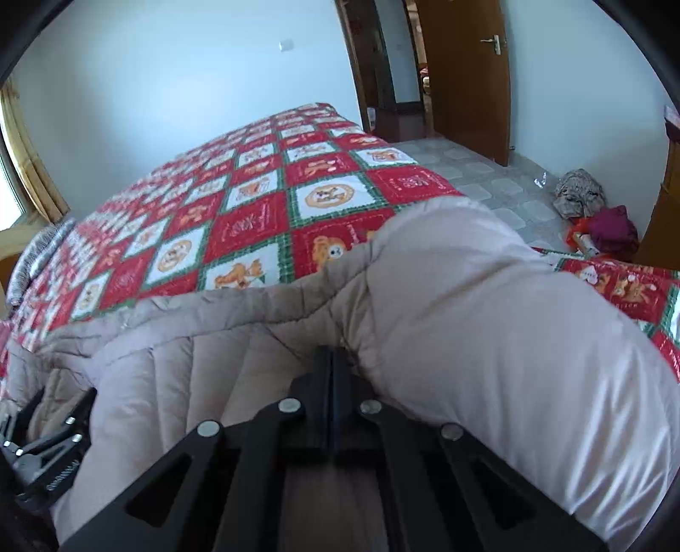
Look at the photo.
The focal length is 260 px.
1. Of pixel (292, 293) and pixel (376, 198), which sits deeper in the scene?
pixel (376, 198)
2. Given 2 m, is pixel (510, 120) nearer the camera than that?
yep
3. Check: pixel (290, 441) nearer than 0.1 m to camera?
yep
